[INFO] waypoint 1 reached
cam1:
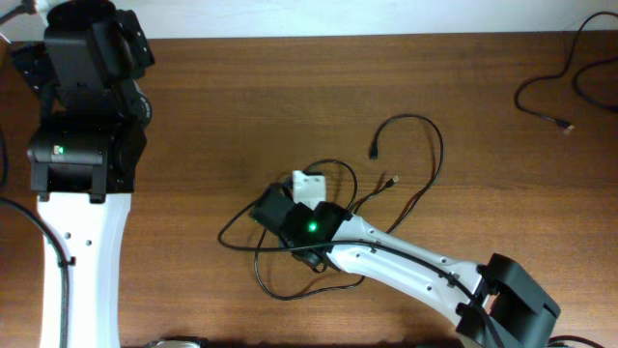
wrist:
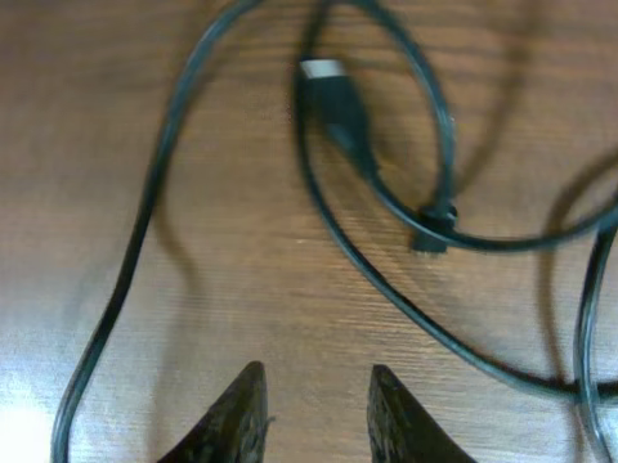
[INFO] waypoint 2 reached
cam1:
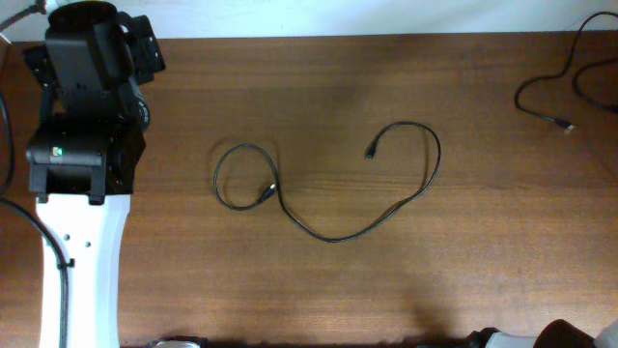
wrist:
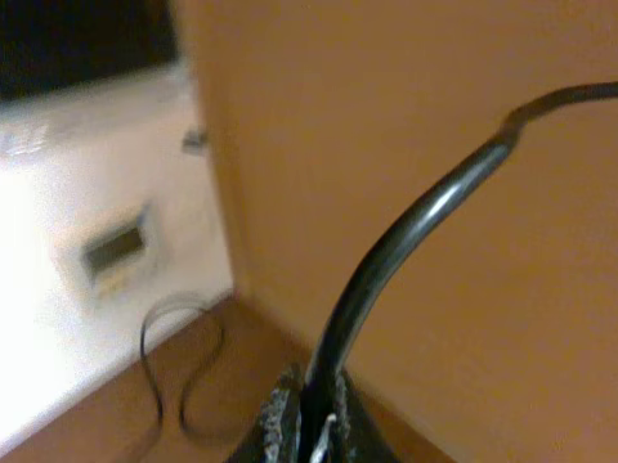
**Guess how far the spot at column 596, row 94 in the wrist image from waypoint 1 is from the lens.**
169 millimeters or so.

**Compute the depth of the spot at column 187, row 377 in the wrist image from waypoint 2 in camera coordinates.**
Estimated at 649 millimeters.

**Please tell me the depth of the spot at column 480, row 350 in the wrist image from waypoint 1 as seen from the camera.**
Roughly 176 millimeters from the viewpoint.

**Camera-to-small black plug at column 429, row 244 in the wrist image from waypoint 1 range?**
Roughly 175 millimeters from the viewpoint.

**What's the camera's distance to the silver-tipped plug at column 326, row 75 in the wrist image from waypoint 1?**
It's 175 millimeters away.

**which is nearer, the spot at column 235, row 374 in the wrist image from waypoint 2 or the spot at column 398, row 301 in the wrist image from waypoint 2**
The spot at column 398, row 301 in the wrist image from waypoint 2, I think.

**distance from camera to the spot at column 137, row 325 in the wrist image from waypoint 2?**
Somewhere near 653 millimeters.

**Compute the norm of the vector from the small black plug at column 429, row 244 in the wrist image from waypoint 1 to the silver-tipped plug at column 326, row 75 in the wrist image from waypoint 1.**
Straight line: 84 millimeters.

